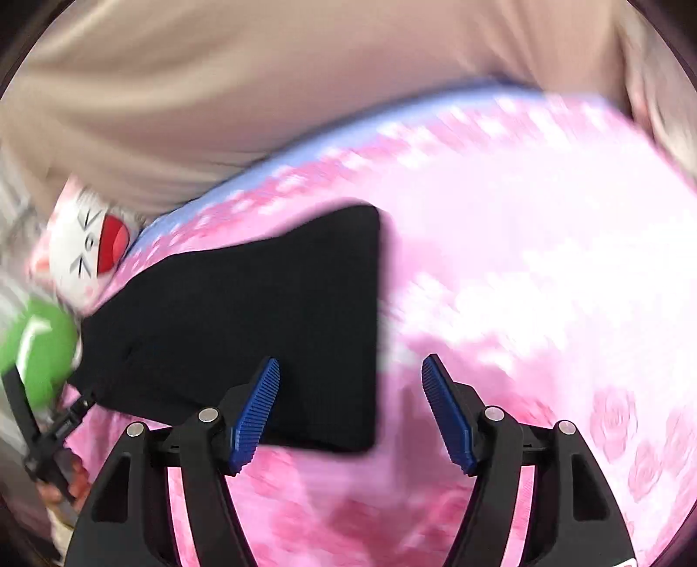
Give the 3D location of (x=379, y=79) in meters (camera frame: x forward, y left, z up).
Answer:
(0.313, -0.048, 0.325)

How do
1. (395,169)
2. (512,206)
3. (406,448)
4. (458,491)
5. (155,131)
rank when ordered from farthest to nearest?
(155,131), (395,169), (512,206), (406,448), (458,491)

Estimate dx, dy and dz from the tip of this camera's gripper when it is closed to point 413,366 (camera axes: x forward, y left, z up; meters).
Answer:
(0.028, -0.039, -0.009)

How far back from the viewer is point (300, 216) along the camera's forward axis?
298 mm

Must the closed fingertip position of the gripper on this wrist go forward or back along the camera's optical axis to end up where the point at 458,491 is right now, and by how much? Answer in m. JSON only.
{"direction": "back", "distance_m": 0.027}

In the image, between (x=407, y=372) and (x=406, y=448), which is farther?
(x=407, y=372)

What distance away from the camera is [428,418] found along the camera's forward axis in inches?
5.33

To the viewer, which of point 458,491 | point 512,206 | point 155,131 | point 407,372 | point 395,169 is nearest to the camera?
point 458,491

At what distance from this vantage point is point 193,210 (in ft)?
1.63

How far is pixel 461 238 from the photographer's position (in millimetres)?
196

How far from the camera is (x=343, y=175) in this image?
1.026 ft

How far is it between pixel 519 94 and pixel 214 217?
568 millimetres

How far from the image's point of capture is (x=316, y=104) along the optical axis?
356 millimetres

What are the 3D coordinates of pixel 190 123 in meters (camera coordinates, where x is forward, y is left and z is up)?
(0.342, 0.278, 0.297)

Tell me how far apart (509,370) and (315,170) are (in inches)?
13.38

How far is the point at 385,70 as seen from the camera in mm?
297

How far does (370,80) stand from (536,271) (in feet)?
1.19

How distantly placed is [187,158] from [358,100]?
354 mm

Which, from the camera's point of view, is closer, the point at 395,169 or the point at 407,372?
the point at 407,372

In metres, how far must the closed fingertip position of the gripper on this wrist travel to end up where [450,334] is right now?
0.07

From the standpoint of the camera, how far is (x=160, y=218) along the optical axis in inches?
23.44

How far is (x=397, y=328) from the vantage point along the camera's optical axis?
0.582 feet

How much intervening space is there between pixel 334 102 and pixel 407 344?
394 millimetres

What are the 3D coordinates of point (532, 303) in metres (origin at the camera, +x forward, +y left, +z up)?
(0.144, -0.119, -0.007)

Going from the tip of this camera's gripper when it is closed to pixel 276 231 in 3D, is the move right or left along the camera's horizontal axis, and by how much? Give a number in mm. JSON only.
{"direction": "left", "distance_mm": 85}

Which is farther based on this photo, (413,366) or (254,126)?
(254,126)

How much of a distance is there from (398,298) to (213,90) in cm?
41.7
